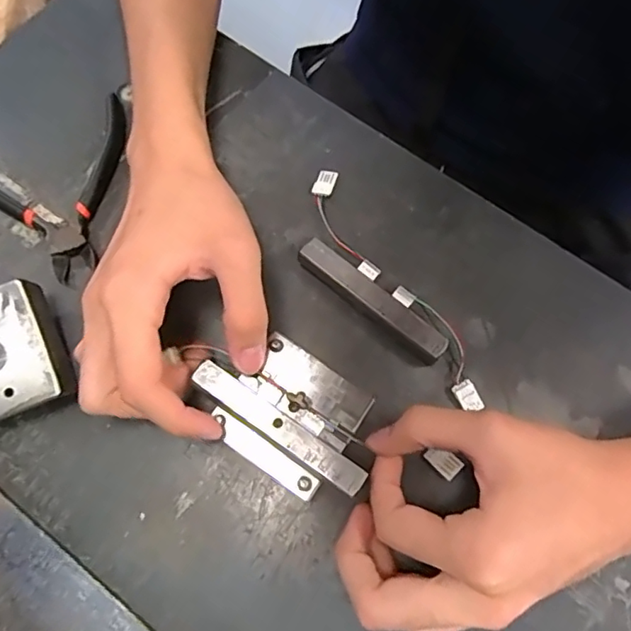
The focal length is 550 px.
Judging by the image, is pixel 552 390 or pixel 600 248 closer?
pixel 552 390

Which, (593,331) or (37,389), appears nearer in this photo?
(37,389)

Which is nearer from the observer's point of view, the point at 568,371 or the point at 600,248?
the point at 568,371

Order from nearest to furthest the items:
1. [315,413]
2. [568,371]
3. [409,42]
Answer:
1. [315,413]
2. [568,371]
3. [409,42]

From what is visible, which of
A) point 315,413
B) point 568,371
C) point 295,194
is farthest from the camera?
point 295,194

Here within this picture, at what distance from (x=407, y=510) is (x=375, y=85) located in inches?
14.72

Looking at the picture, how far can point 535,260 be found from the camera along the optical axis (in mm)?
322

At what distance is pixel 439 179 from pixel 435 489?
0.611 ft

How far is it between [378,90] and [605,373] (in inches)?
12.22

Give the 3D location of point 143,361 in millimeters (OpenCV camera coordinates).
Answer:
(-76, 20, 247)

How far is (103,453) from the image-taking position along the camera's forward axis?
29.7cm

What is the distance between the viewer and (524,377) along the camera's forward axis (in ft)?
0.996

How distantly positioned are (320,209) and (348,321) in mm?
72

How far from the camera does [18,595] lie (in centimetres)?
27.8

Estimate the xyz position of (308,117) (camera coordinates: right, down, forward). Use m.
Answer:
(-0.004, -0.130, 0.357)

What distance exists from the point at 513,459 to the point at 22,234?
11.96 inches

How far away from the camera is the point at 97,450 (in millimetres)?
298

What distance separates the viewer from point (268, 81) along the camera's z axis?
36.6 centimetres

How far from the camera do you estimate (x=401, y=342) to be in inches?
12.22

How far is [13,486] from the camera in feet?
0.970

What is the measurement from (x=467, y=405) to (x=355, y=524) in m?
0.090

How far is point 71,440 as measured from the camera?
30.0 cm

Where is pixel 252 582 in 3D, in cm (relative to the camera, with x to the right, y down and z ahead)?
(-3.1, 13.3, 27.7)
